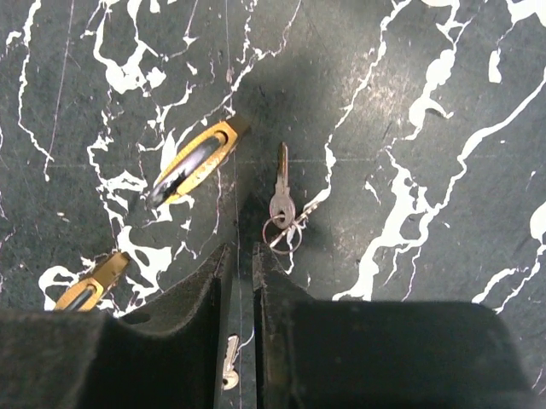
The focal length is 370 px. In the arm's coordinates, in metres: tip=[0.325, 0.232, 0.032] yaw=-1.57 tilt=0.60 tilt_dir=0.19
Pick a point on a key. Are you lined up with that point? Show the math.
Key: pixel (282, 210)
Spot straight below the gripper: (247, 235)
Gap right in the picture ~ 0.016 m
Gap up in the picture ~ 0.013 m
Picture right, in the arm's axes = (cos(yaw), sin(yaw)) = (cos(-1.57), sin(-1.57)) = (0.001, -1.000)
Picture up, in the arm's axes = (-sin(yaw), cos(yaw)) = (1.000, 0.001)
Move = gap right * picture right + gap up * picture up = 0.016 * (0.001, -1.000) + 0.013 * (1.000, 0.001) = (0.013, -0.016) m
Target = tip + move = (0.325, 0.232) + (0.013, -0.016) = (0.338, 0.216) m
Distance to move = sqrt(0.013**2 + (-0.016)**2) = 0.021 m
Lined up (within 0.02 m)? 0.021 >= 0.02, so no
